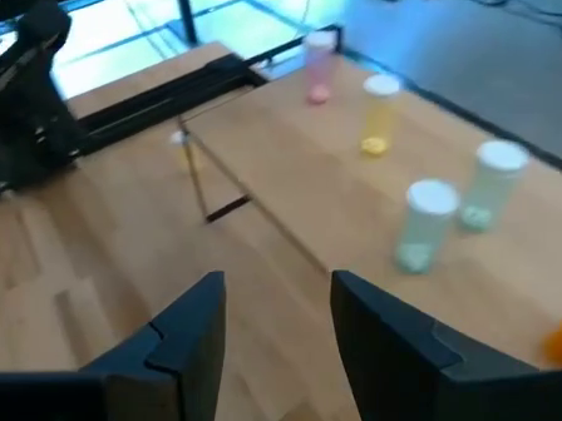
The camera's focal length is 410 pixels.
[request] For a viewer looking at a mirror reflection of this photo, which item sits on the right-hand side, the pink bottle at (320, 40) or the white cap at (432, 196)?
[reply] The pink bottle.
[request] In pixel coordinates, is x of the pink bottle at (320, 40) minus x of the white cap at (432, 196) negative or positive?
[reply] Negative.
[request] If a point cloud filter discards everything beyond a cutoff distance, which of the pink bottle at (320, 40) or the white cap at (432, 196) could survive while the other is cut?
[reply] The white cap.
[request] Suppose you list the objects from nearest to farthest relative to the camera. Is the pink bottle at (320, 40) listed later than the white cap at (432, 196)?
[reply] Yes.
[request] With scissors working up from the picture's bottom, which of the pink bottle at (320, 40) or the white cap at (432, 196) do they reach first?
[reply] The white cap.
